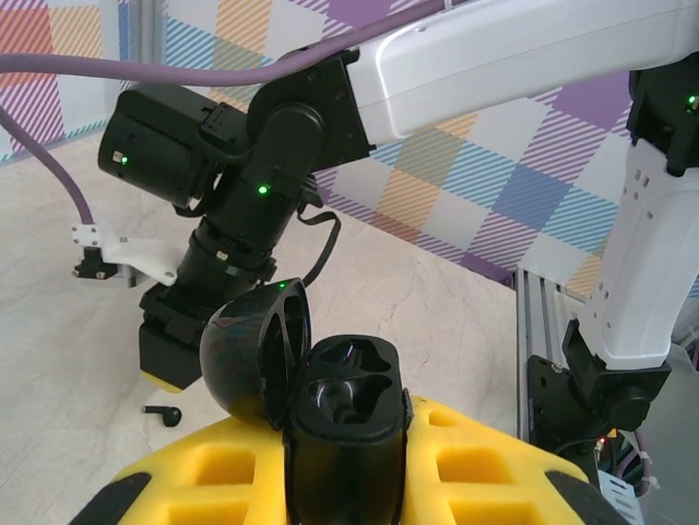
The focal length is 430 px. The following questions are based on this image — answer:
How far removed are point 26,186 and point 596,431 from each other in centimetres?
70.9

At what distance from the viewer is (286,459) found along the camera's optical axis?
6.9 centimetres

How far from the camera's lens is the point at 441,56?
0.224 m

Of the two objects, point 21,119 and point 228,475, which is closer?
point 228,475

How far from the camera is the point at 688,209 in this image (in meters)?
0.277

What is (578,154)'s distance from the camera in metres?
0.621

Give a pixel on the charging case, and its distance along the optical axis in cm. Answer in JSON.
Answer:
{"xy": [350, 411], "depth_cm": 8.2}

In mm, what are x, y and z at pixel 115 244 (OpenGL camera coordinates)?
(-163, 14, -305)

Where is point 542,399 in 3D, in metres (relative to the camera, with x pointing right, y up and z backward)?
(0.230, -0.157, -0.492)

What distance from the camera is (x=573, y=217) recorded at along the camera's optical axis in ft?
2.195

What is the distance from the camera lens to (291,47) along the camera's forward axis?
67.2 cm

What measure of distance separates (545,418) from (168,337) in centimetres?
39.7

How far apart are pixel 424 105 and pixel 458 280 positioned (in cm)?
45.3

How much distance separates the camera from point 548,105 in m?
0.601

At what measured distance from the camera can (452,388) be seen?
48.5 cm

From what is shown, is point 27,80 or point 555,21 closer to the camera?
point 555,21

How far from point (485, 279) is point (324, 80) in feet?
1.714

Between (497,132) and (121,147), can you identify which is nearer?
(121,147)
